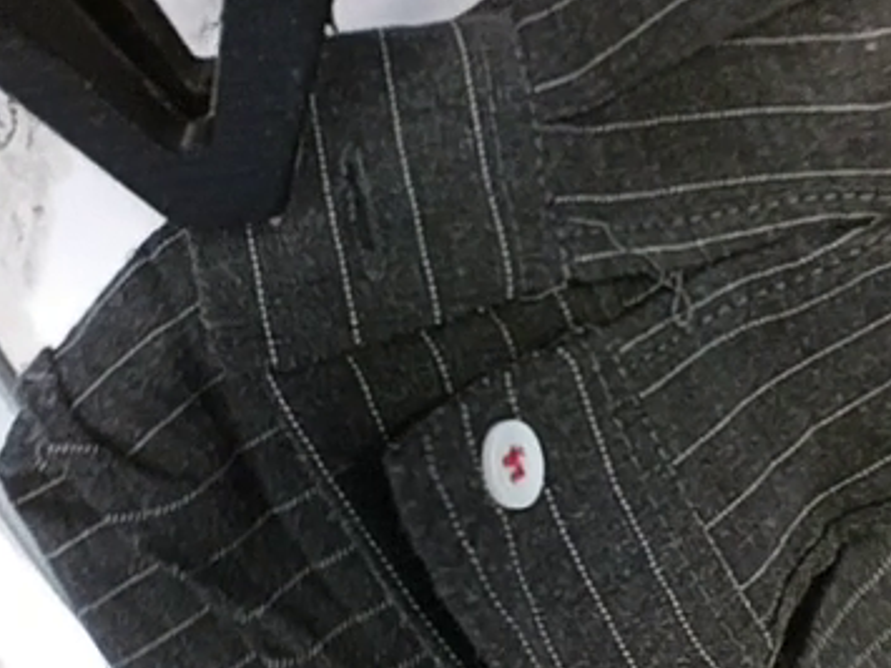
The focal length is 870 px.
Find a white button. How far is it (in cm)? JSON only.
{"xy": [515, 458], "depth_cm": 13.1}
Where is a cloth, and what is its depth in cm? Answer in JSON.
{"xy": [877, 207], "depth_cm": 13.6}
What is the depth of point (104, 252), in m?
0.14
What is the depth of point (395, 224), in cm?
12.8
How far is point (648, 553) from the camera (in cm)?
12.9
